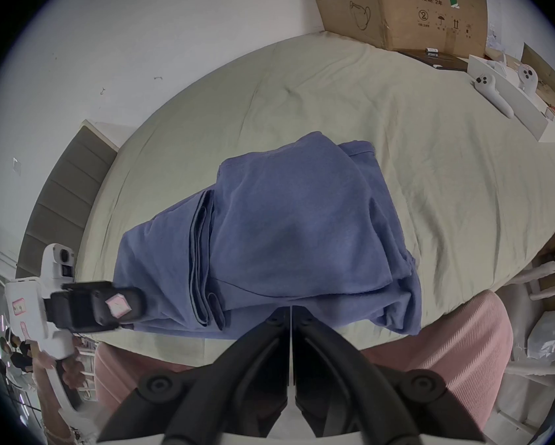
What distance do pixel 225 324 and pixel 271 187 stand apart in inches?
5.45

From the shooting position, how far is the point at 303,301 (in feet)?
0.426

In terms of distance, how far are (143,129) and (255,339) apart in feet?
3.677

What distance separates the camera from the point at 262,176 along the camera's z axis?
0.191m

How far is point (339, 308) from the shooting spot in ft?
0.381

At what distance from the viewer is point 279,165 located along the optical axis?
7.46 inches

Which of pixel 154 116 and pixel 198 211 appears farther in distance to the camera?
pixel 154 116

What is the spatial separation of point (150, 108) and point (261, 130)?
3.608 ft

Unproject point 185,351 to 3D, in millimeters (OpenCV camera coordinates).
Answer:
(-114, 153, 173)

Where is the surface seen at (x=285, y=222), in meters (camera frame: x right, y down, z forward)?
(0.007, 0.000, 0.158)

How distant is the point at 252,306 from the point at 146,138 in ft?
2.609

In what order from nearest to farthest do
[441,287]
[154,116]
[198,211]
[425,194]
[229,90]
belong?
[441,287], [425,194], [198,211], [229,90], [154,116]

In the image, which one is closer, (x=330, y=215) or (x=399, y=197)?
(x=330, y=215)

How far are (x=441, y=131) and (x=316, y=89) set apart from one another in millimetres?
231

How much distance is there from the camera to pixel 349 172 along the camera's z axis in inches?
6.10

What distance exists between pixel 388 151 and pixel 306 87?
23.1 centimetres

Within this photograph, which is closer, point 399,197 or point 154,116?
point 399,197

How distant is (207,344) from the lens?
0.169m

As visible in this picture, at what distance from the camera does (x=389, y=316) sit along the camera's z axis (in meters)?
0.107

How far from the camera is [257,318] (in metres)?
0.148

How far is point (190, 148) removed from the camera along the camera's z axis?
35.6cm

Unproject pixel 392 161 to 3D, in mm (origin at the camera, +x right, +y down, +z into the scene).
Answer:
(129, -71, 179)

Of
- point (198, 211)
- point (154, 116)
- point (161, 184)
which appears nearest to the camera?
point (198, 211)
